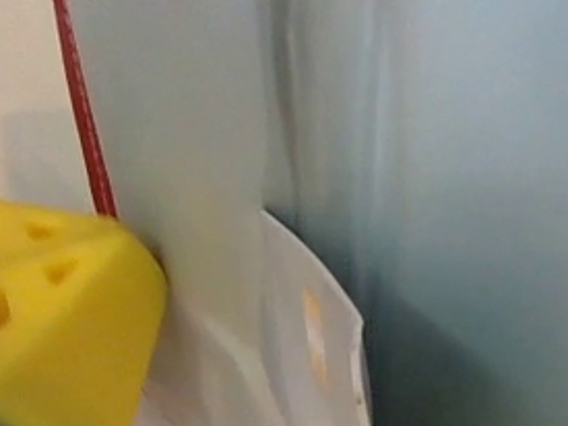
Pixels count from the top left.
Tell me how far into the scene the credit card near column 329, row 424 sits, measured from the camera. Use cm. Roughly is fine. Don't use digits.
Ten centimetres.

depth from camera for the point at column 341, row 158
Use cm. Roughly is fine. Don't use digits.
Eleven centimetres.

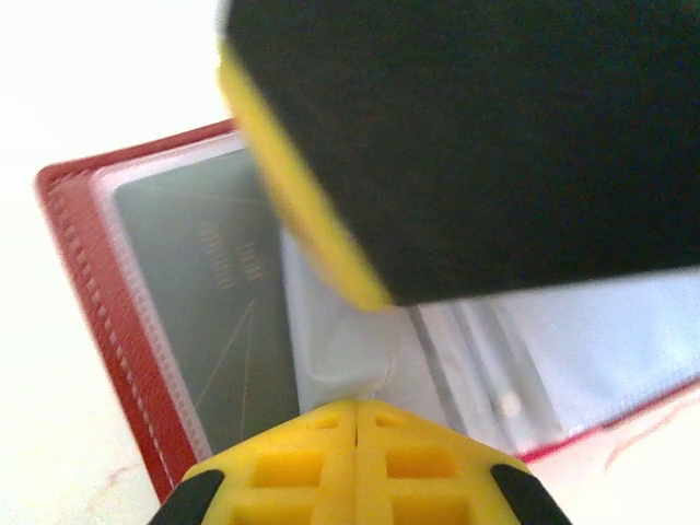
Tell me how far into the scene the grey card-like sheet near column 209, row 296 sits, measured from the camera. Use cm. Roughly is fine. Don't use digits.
Ten centimetres.

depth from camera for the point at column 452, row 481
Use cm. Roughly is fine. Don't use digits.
Six centimetres.

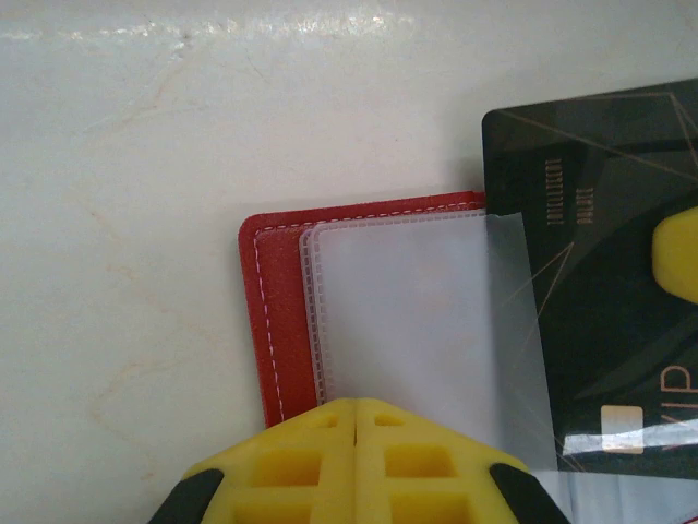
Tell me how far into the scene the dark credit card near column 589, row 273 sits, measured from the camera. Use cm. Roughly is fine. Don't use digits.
Nine centimetres.

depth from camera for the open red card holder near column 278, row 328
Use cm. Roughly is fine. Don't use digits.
Nine centimetres.

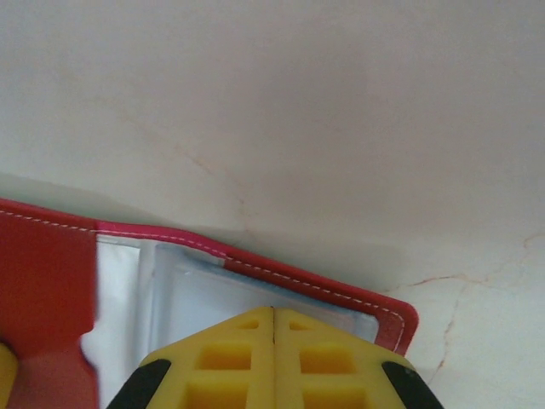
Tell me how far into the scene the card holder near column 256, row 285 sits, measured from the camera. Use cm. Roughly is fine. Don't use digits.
Eleven centimetres.

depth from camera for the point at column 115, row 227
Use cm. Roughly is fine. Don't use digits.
Eleven centimetres.

